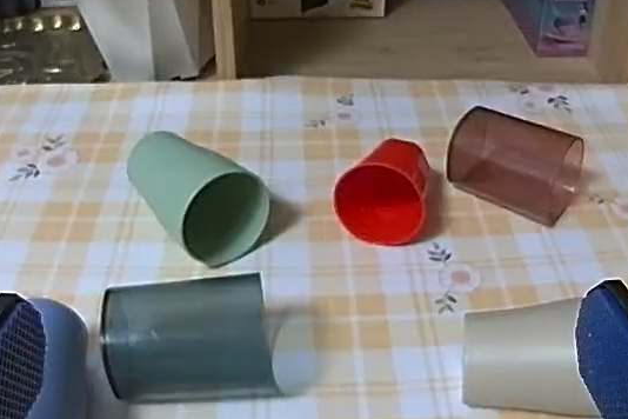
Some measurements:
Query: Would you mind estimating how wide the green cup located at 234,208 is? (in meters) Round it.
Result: 0.06
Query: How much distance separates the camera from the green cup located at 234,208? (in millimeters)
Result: 522
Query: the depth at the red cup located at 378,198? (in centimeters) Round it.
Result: 53
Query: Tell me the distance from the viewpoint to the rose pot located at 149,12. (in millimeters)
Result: 700
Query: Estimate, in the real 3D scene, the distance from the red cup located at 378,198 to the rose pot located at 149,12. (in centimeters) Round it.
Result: 31
